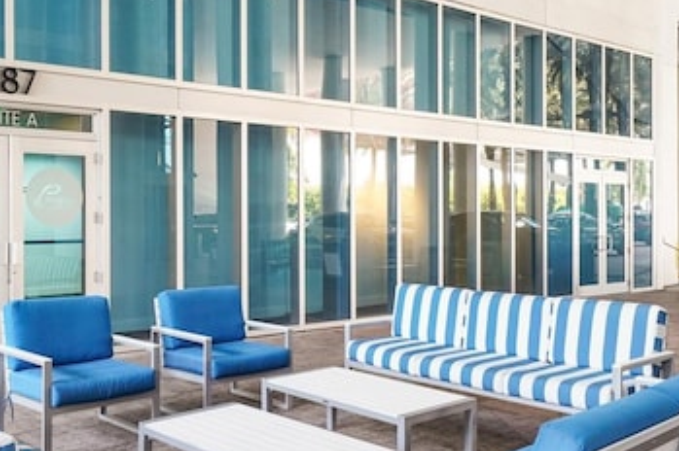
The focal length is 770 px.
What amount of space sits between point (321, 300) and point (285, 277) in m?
0.68

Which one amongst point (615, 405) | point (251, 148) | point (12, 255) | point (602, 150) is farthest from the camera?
point (602, 150)

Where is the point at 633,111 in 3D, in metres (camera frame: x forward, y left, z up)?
(15.14, -5.59, 2.18)

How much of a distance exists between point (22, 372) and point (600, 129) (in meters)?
12.1

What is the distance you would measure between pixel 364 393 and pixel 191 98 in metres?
4.92

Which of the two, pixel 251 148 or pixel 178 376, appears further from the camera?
pixel 251 148

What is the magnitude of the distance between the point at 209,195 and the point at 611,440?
6.78m

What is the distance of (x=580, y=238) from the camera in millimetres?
13828

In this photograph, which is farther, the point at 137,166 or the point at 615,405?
the point at 137,166

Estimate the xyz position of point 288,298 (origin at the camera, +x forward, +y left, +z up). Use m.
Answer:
(9.37, 0.63, -0.89)

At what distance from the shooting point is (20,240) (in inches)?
281

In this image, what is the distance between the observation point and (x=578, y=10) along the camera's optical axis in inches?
537

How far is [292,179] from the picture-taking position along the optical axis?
9.39m

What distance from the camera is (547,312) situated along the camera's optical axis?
5365 mm

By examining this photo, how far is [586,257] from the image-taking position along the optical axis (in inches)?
550

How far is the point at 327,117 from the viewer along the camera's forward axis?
31.9 ft

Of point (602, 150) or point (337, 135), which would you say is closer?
point (337, 135)

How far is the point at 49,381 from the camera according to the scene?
14.2 ft

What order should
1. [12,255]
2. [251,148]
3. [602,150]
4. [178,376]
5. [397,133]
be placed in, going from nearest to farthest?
[178,376] → [12,255] → [251,148] → [397,133] → [602,150]

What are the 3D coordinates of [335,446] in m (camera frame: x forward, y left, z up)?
(3.43, 0.02, -0.99)

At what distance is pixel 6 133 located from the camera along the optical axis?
7027 millimetres

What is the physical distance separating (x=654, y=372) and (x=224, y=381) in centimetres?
275

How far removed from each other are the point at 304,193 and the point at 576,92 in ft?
21.6
